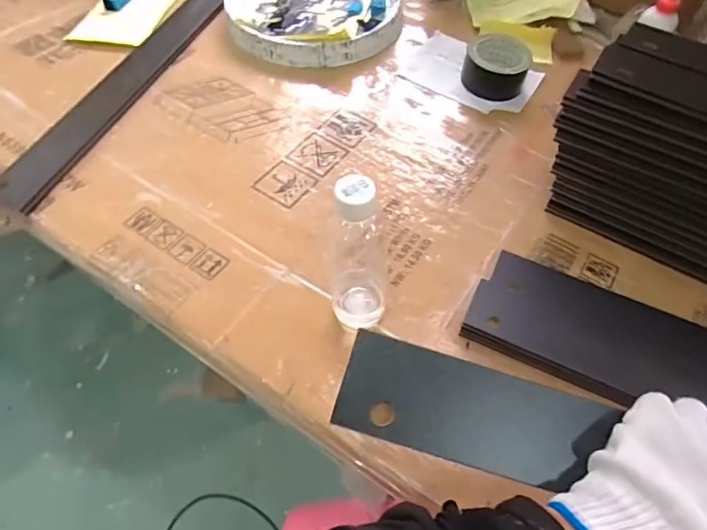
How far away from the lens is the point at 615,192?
1.754ft

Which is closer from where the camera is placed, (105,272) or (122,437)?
(105,272)

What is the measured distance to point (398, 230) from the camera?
0.56 metres

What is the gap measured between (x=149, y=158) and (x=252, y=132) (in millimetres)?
136

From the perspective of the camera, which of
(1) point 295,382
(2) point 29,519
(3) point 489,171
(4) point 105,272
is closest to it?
(1) point 295,382

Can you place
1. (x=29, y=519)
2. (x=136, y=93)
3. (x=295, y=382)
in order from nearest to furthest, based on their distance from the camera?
(x=295, y=382) → (x=136, y=93) → (x=29, y=519)

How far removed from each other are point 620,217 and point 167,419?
1140 mm

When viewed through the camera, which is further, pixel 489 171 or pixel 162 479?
pixel 162 479

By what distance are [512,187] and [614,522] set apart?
44.2cm

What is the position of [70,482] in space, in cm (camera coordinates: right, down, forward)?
(-66.7, 51.6, 114.4)

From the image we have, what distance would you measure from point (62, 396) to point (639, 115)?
4.575 feet

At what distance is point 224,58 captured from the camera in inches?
28.83

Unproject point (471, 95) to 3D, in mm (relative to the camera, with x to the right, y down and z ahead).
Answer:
(182, -259, 698)

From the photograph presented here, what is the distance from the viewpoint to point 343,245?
1.769ft

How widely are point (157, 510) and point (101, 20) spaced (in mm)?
1039

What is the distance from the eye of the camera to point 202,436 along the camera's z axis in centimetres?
120.0

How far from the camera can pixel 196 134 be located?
2.117 feet

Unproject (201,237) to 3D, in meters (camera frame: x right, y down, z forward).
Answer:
(-0.176, -0.032, 0.554)

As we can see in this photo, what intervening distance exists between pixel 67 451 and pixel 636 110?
1.37 meters

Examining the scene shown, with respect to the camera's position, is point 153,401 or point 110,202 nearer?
point 110,202

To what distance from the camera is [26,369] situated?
1285mm

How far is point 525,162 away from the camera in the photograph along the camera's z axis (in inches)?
24.39

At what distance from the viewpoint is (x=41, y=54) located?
28.73 inches
